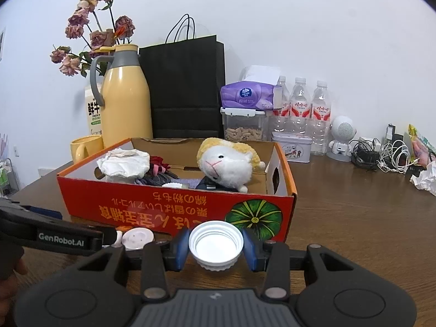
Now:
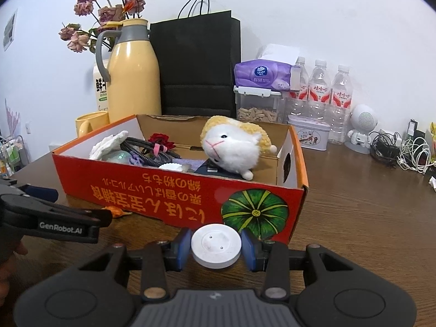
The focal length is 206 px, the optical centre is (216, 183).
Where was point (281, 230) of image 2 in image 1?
[277, 233]
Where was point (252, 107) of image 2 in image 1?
[239, 127]
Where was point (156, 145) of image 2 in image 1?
[155, 166]
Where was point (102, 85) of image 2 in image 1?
[94, 109]
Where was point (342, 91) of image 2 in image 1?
[321, 105]
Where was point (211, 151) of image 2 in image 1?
[211, 170]
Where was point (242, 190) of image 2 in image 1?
[243, 201]
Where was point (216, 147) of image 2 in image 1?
[215, 166]
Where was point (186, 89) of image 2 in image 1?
[175, 112]
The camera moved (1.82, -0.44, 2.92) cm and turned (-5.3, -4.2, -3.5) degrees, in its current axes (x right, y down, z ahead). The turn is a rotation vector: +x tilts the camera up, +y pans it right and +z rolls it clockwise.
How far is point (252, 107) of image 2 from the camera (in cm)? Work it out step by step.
In image 1: (239, 127)
Lens distortion: too large to triangulate
Depth ≈ 44.9 cm
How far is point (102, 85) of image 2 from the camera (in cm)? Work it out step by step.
In image 1: (94, 109)
Lens distortion: too large to triangulate
Depth ≈ 48.9 cm
